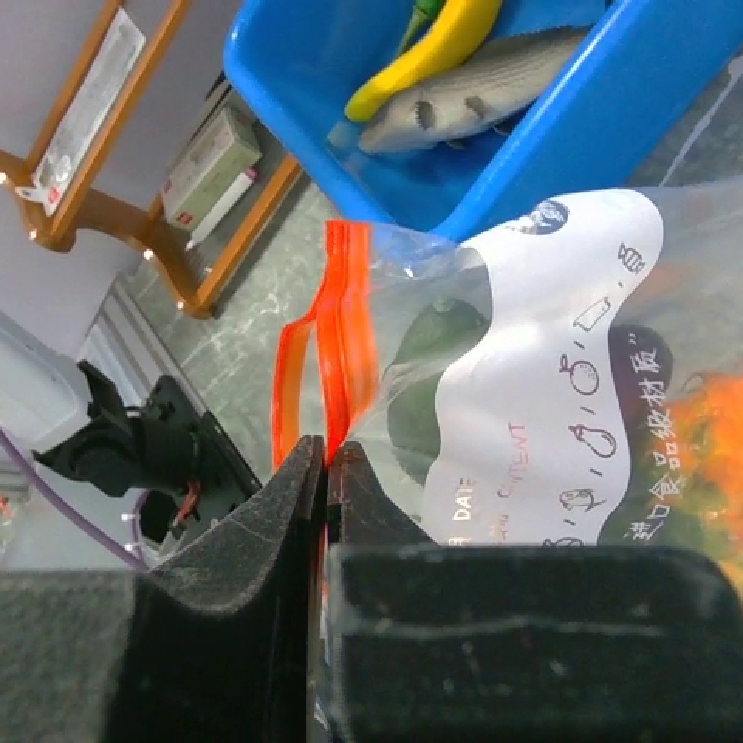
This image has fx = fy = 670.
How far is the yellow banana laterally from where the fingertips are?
7.2 cm to the right.
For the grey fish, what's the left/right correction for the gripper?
7.4 cm to the right.
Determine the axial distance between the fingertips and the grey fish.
34.0 cm.
